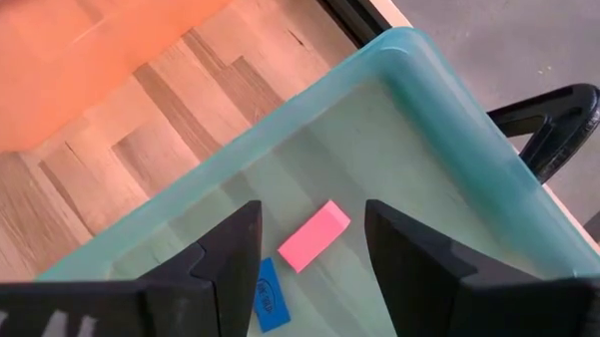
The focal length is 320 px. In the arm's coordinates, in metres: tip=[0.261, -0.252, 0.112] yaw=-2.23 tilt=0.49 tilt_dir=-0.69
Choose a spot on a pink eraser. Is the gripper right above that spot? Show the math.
Pink eraser: at (323, 227)
Where the gripper would land: (299, 207)
Offset right in the image ≈ 0.015 m
Offset up in the image ≈ -0.013 m
Image right, in the arm's axes = (cos(yaw), sin(yaw)) = (cos(-2.23), sin(-2.23)) = (-0.612, -0.790)
Image up, in the arm's axes = (-sin(yaw), cos(yaw)) = (0.790, -0.612)
Move = offset right × image right + offset up × image up = 0.015 × (-0.612, -0.790) + (-0.013) × (0.790, -0.612) = (-0.019, -0.004) m
Target = tip + move = (0.261, -0.252) + (-0.019, -0.004) = (0.242, -0.256) m
Length of the move = √((-0.019)² + (-0.004)²) = 0.019 m
Lined up (within 0.02 m)? 0.019 < 0.02, so yes
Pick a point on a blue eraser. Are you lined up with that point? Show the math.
Blue eraser: at (271, 308)
Where the gripper would land: (299, 207)
Offset right in the image ≈ -0.020 m
Offset up in the image ≈ -0.065 m
Image right, in the arm's axes = (cos(yaw), sin(yaw)) = (cos(-2.23), sin(-2.23)) = (-0.612, -0.790)
Image up, in the arm's axes = (-sin(yaw), cos(yaw)) = (0.790, -0.612)
Move = offset right × image right + offset up × image up = -0.020 × (-0.612, -0.790) + (-0.065) × (0.790, -0.612) = (-0.039, 0.056) m
Target = tip + move = (0.261, -0.252) + (-0.039, 0.056) = (0.222, -0.196) m
Length of the move = √((-0.039)² + 0.056²) = 0.068 m
Lined up (within 0.02 m)? 0.068 ≥ 0.02, so no
